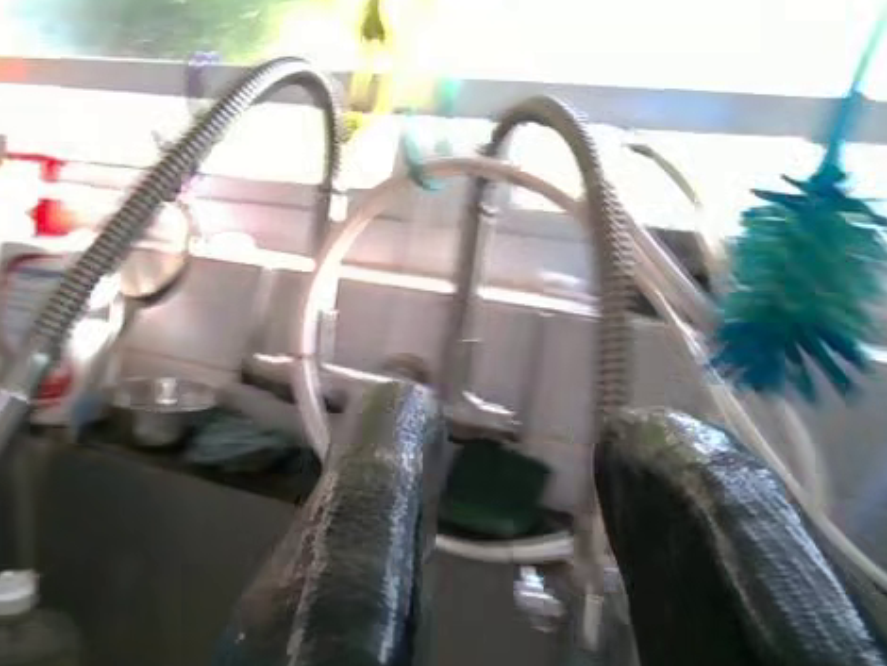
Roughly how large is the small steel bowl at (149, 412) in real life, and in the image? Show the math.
Actual span ≈ 6.6 cm
Endpoints: (116, 412), (206, 412)
Apparent span = 206 - 116 = 90 px
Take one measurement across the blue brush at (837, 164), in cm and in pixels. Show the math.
Actual span ≈ 15.1 cm
Endpoints: (777, 393), (875, 25)
Apparent span = √((875 - 777)² + (393 - 25)²) = 381 px
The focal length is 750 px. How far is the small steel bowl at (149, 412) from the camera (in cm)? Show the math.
Distance from the camera = focal length · actual span / apparent span = 750 · 6.6 / 90 = 55.0 cm
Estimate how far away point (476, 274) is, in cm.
42.7
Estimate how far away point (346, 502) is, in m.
0.067
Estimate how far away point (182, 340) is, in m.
0.563
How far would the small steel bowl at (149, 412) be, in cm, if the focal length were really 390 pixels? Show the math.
Distance from the camera = focal length · actual span / apparent span = 390 · 6.6 / 90 = 28.6 cm
